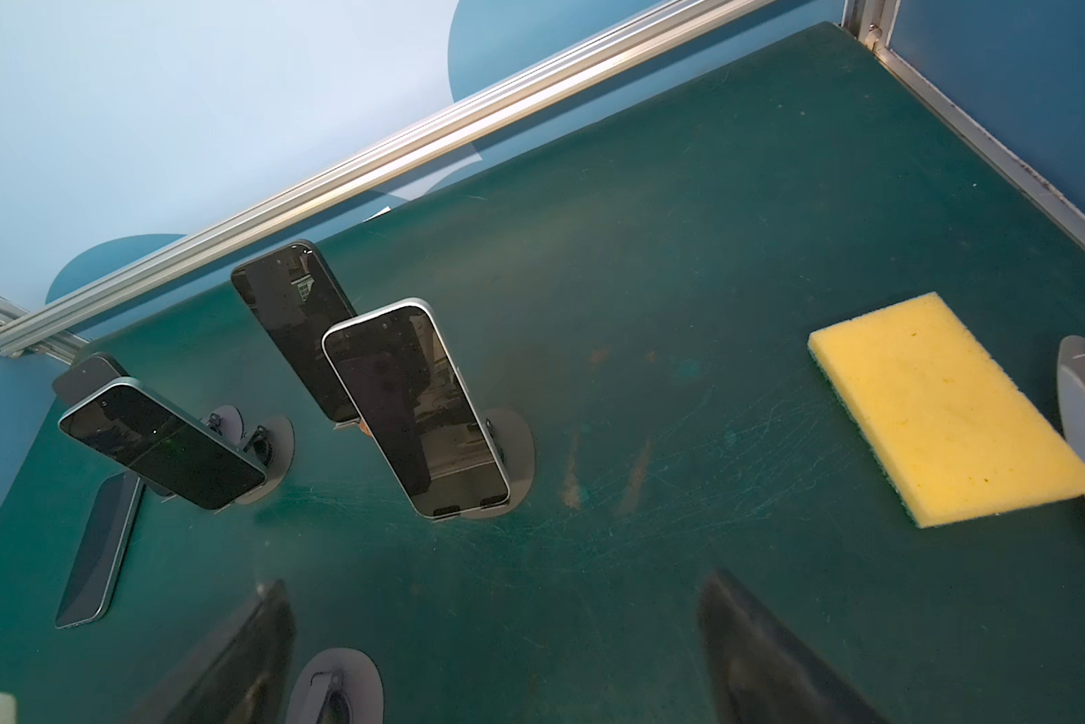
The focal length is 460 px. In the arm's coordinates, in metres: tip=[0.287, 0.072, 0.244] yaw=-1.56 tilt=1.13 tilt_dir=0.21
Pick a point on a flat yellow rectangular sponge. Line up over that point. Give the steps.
Flat yellow rectangular sponge: pixel (940, 409)
Going straight down, the gripper lands at: (641, 656)
Gap right in the picture ≈ 0.184 m
Gap up in the picture ≈ 0.099 m
Picture right, in the arm's axes = (cos(yaw), sin(yaw)) = (cos(-1.56), sin(-1.56)) = (0.011, -1.000)
Picture up, in the arm's axes = (-sin(yaw), cos(yaw)) = (1.000, 0.011)
Move = gap right × picture right + gap up × picture up = 0.184 × (0.011, -1.000) + 0.099 × (1.000, 0.011) = (0.101, -0.183) m
Target = tip + move = (0.287, 0.072) + (0.101, -0.183) = (0.388, -0.111) m
Distance to move = √(0.101² + (-0.183)²) = 0.209 m
Lined up already (within 0.02 m)? 0.209 ≥ 0.02, so no
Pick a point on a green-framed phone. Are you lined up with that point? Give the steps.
Green-framed phone: pixel (161, 443)
Going straight down, the gripper lands at: (641, 656)
Gap right in the picture ≈ -0.336 m
Gap up in the picture ≈ 0.140 m
Picture right, in the arm's axes = (cos(yaw), sin(yaw)) = (cos(-1.56), sin(-1.56)) = (0.011, -1.000)
Picture up, in the arm's axes = (-sin(yaw), cos(yaw)) = (1.000, 0.011)
Move = gap right × picture right + gap up × picture up = -0.336 × (0.011, -1.000) + 0.140 × (1.000, 0.011) = (0.136, 0.338) m
Target = tip + move = (0.287, 0.072) + (0.136, 0.338) = (0.423, 0.410) m
Distance to move = √(0.136² + 0.338²) = 0.364 m
Lined up (within 0.02 m)? 0.364 ≥ 0.02, so no
